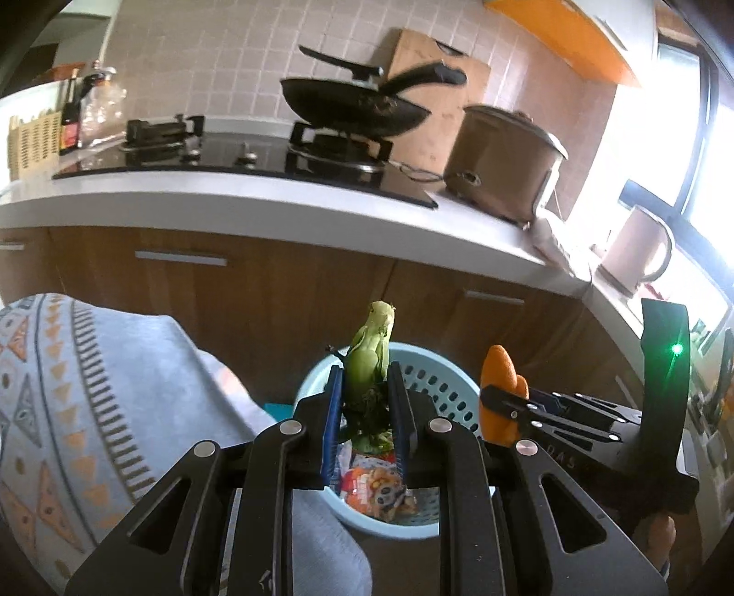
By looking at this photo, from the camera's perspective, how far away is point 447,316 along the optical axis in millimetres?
485

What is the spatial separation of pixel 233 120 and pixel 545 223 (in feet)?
2.848

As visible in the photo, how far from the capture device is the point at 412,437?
0.074m

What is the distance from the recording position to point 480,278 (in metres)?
0.432

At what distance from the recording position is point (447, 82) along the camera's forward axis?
0.211 m

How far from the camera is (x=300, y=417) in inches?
3.35

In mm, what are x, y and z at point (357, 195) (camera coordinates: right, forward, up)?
(-14, 369, 148)

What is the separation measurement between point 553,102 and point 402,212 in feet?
3.146

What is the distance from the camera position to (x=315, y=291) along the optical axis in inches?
15.88

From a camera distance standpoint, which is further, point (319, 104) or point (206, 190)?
point (319, 104)

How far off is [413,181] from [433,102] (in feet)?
1.240

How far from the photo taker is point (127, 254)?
294 millimetres

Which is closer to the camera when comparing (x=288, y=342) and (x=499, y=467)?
(x=499, y=467)

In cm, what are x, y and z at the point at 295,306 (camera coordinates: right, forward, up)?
(-10.8, 41.6, -0.5)

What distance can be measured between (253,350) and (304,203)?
284mm

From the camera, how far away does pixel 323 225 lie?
1.061 ft

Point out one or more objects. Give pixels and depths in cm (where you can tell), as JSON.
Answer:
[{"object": "limp green vegetable stalk", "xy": [369, 353], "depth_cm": 11.8}, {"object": "orange printed snack wrapper", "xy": [379, 488], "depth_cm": 35.9}, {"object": "round pale-blue perforated plastic basket", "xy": [441, 390], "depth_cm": 41.9}, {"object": "grey patterned tablecloth", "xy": [69, 390]}]

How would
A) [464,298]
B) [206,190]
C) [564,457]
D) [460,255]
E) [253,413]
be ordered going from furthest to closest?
1. [464,298]
2. [460,255]
3. [206,190]
4. [253,413]
5. [564,457]
